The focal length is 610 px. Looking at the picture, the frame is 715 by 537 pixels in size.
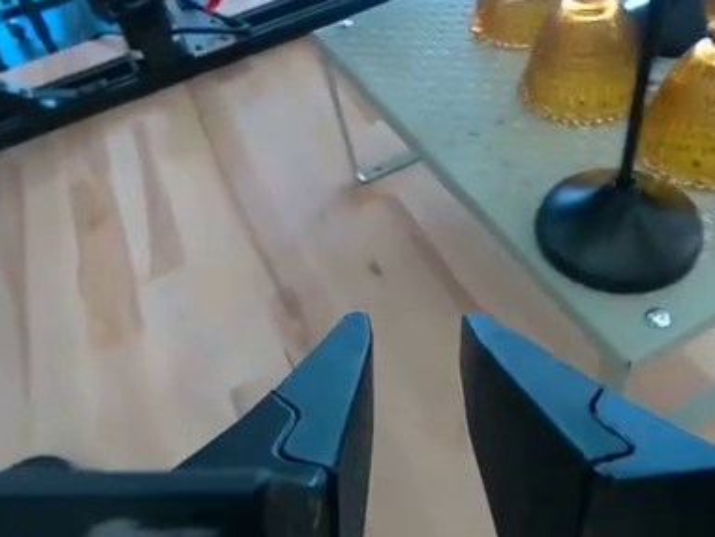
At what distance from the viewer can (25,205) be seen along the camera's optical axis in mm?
588

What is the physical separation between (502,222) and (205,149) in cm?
39.2

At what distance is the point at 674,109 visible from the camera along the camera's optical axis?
0.896 feet

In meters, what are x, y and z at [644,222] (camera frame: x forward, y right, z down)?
(0.244, 0.117, -0.019)

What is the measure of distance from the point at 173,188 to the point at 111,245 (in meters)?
0.077

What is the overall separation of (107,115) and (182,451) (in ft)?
1.417

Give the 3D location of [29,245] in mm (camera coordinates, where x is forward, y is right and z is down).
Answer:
(549, -293, -21)

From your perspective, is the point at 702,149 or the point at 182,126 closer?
the point at 702,149

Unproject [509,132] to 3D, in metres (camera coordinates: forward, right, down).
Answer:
(0.323, 0.082, -0.073)

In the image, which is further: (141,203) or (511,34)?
(141,203)

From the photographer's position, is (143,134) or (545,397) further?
(143,134)

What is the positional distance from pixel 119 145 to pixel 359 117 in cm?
25.2

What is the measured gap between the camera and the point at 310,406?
0.072m

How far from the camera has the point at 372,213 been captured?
1.627ft

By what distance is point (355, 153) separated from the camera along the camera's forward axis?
0.547 metres

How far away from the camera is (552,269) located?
0.261 m

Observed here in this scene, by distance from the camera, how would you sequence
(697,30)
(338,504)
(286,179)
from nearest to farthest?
(338,504), (697,30), (286,179)

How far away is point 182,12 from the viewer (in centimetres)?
69.9

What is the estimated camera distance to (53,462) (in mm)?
395

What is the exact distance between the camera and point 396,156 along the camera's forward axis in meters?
0.534

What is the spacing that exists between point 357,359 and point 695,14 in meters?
0.351

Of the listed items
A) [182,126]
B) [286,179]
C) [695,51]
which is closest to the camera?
[695,51]

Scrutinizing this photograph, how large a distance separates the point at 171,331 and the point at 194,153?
213 millimetres
